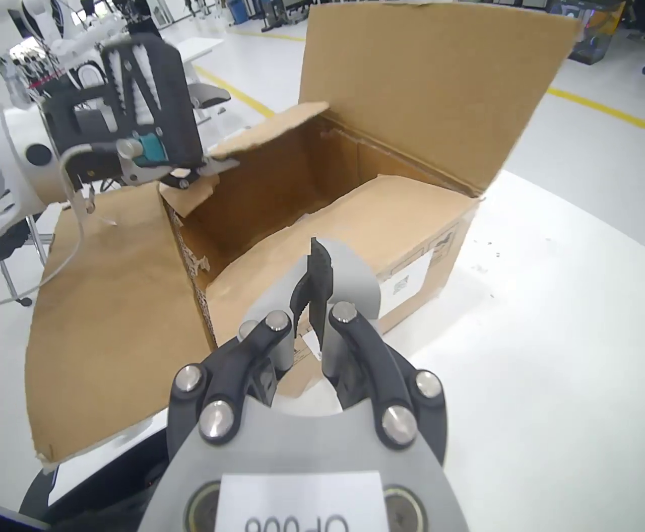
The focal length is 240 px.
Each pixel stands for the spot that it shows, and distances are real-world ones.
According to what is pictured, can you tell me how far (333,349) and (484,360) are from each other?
263 millimetres

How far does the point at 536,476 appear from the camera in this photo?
193 mm

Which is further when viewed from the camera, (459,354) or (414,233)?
(459,354)

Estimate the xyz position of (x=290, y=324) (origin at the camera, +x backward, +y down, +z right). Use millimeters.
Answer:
(-86, 24, -8)

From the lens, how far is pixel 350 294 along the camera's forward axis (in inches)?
3.82

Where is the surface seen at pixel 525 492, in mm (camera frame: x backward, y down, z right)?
(-189, 216, 196)

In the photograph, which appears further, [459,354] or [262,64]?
[262,64]

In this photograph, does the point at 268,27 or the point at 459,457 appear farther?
the point at 268,27

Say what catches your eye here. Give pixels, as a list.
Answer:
- white sticker [406,281]

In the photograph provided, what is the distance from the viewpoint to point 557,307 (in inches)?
10.38

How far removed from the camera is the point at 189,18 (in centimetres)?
589.9

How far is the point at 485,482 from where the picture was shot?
0.665 feet

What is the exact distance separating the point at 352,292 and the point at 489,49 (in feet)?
0.729

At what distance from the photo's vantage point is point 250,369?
0.072 metres

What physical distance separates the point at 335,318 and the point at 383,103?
0.265m

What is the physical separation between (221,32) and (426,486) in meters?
6.854

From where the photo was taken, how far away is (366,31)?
24.5 centimetres

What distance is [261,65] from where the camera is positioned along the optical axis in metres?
2.920
